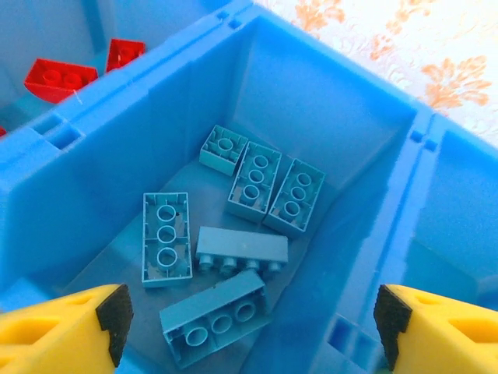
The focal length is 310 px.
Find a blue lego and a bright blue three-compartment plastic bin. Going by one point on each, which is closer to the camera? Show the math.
Blue lego: pixel (220, 315), depth: about 18.0 cm
Bright blue three-compartment plastic bin: pixel (405, 214), depth: about 15.7 cm
Comparison: 15.7 < 18.0
Closer to the camera: bright blue three-compartment plastic bin
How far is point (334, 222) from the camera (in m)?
0.225
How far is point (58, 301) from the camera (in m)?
0.078
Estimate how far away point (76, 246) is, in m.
0.182
